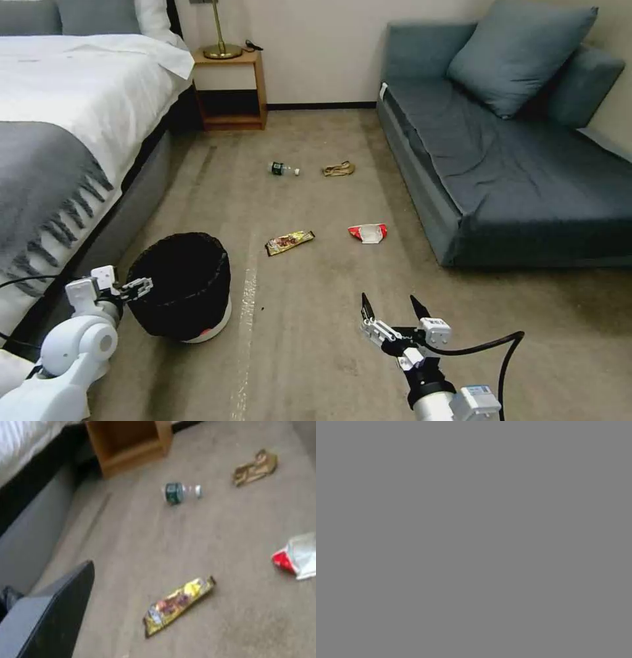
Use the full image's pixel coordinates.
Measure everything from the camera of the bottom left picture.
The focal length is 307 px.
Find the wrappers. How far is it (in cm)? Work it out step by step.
Position in the image: (178, 606)
Opposite edges: (170, 594), (183, 613)
Apparent size = √((183 − 170)² + (613 − 594)²) = 23 px
Actual size ≈ 6.3 cm
Distance = focal length × actual size ÷ apparent size = 307 × 6.3 ÷ 23 = 84.1 cm
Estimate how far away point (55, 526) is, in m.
1.425
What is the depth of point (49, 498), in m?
1.418
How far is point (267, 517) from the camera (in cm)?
97.1
